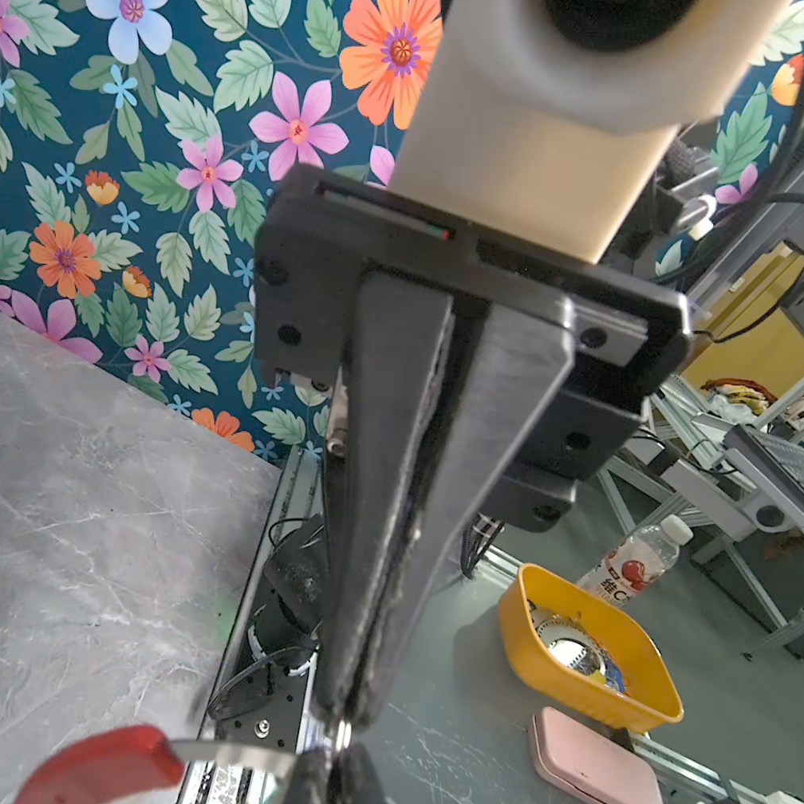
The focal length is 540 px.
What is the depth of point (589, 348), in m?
0.126
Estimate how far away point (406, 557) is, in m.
0.096
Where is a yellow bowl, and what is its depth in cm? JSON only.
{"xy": [652, 703], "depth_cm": 70.0}
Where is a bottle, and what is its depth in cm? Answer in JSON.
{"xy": [632, 568], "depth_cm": 78.8}
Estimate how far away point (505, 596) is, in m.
0.716
